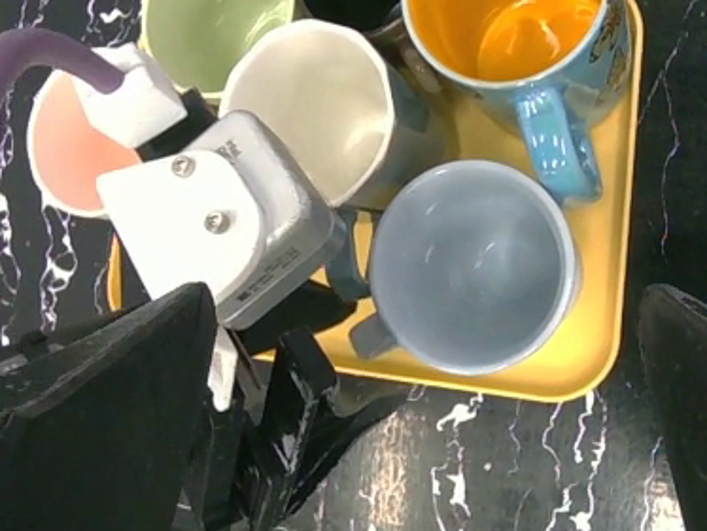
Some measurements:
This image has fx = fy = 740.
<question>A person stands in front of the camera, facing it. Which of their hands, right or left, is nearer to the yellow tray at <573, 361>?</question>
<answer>Left</answer>
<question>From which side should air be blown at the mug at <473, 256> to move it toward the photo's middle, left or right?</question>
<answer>Right</answer>
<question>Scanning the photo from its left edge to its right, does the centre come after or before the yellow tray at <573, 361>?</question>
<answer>Before</answer>
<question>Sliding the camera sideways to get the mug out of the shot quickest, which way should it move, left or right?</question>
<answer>Left</answer>
